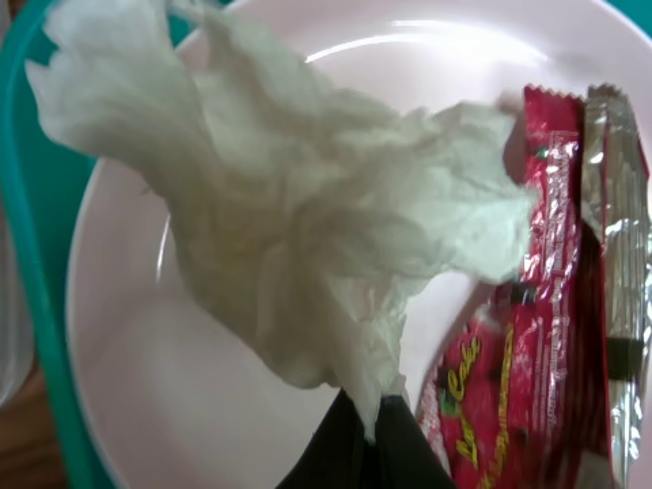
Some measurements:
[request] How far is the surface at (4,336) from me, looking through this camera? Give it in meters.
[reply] 0.131 meters
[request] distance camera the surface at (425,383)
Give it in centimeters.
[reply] 13.3 centimeters
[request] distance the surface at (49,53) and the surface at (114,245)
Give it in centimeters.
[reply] 4.9 centimeters
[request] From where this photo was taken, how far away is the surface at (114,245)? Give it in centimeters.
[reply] 11.8 centimeters
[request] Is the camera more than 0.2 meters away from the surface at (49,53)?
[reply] no
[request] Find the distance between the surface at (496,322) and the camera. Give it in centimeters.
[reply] 11.8 centimeters
